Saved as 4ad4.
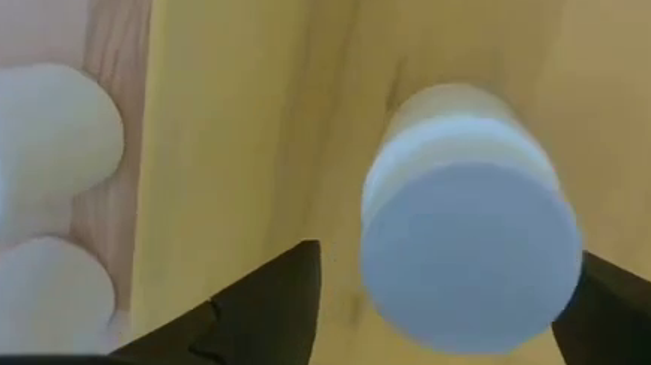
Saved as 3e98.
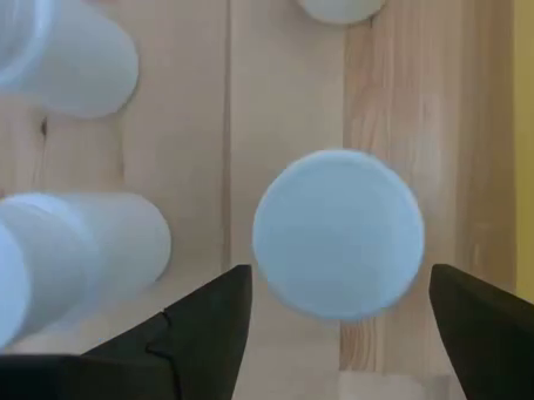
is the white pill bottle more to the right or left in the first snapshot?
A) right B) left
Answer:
A
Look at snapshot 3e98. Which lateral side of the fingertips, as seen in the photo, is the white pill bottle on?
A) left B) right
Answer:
A
